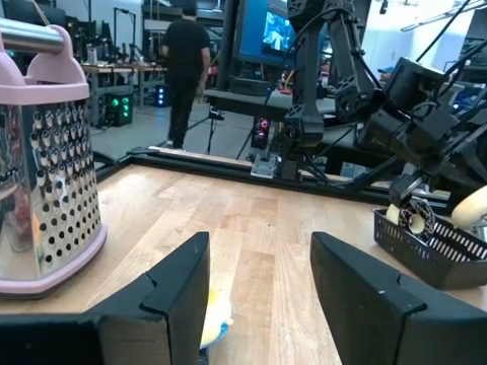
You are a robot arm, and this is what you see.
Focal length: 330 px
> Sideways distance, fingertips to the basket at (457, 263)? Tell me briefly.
Estimate: 272 mm to the right.
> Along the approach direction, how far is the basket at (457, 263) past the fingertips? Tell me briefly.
I'd say 251 mm.
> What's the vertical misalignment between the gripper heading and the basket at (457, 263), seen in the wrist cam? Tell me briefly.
Jog 172 mm down.
